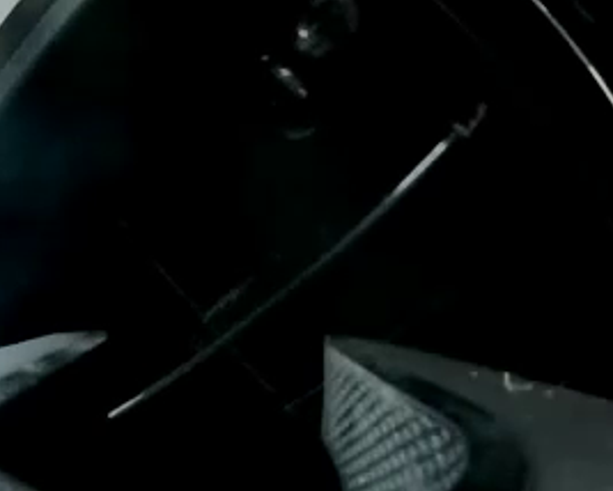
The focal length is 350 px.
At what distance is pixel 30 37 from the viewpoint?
0.093m

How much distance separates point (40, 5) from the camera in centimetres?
9.0

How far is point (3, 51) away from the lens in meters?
0.093

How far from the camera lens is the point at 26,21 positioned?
0.091 metres

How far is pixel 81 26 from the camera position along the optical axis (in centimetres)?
9.9

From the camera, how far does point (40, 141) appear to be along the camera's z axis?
0.135m

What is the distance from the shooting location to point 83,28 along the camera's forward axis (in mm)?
101

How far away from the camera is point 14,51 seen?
0.094 m

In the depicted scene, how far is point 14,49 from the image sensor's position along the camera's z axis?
94 mm
